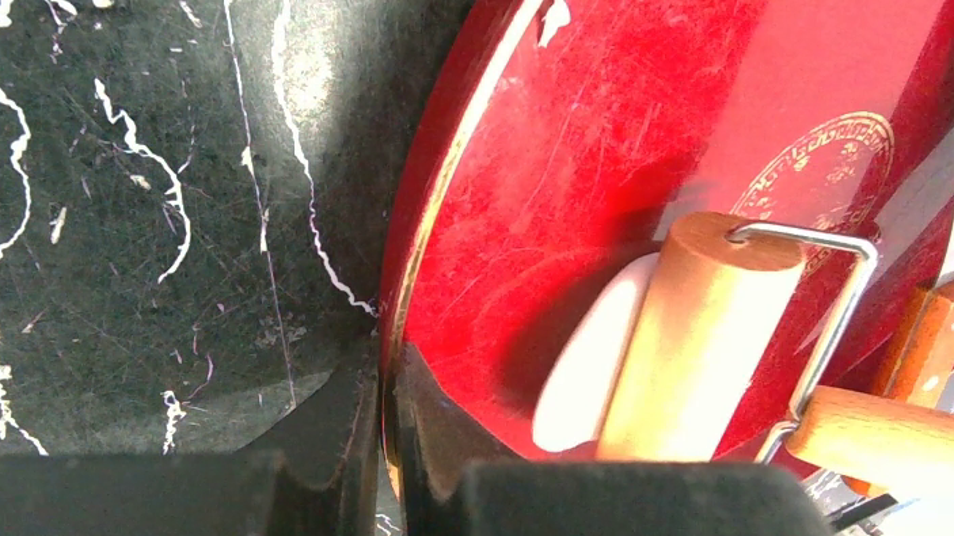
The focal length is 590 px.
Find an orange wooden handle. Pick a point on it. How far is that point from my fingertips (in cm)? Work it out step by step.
Where the fingertips would meet: at (385, 352), depth: about 14.9 cm
Orange wooden handle: at (890, 443), depth: about 15.0 cm
Forward = object depth - fingertip depth = 15.0 - 14.9 = 0.1 cm
Right of the fingertips: about 13.1 cm
Down from the fingertips: about 2.4 cm
Distance = sqrt(forward^2 + right^2 + down^2) = sqrt(0.1^2 + 13.1^2 + 2.4^2) = 13.3 cm
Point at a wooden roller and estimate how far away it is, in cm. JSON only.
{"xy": [723, 282], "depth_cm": 13.4}
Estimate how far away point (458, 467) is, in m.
0.072
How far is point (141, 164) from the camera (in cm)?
10.2
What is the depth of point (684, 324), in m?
0.142
